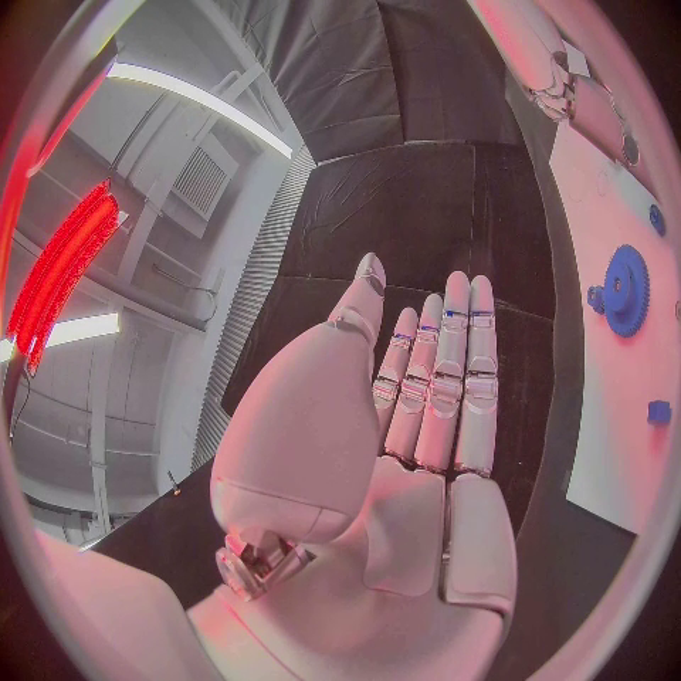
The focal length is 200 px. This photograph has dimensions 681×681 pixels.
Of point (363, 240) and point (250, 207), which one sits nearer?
point (363, 240)

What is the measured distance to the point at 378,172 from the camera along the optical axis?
3.086 feet

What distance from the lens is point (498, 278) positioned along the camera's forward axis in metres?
0.55

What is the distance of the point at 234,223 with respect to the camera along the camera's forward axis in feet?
5.02

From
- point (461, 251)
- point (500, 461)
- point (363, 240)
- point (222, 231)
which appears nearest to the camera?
point (500, 461)

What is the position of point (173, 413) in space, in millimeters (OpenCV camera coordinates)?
(-1533, 506, 1288)

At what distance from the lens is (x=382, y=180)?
0.91 m

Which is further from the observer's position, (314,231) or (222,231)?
(222,231)

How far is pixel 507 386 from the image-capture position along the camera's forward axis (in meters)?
0.47

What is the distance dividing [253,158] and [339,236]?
70.81 inches

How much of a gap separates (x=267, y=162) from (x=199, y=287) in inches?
50.65

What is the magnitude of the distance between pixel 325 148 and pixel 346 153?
6.36 inches

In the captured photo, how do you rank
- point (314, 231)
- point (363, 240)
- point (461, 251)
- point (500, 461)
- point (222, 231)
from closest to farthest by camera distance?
point (500, 461), point (461, 251), point (363, 240), point (314, 231), point (222, 231)

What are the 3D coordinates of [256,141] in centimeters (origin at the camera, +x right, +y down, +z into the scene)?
(-99.3, -183.5, 158.0)

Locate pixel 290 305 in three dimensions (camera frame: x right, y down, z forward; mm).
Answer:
(-289, -163, 1001)

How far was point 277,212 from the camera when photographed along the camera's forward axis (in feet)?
4.48

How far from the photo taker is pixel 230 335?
1264 millimetres

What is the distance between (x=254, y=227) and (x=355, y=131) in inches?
42.28

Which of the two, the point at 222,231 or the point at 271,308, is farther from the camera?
the point at 222,231

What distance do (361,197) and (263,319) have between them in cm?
79.4

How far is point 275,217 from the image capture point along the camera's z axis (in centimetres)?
135.1

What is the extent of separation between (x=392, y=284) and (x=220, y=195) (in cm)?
189.8

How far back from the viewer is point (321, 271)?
95.9cm
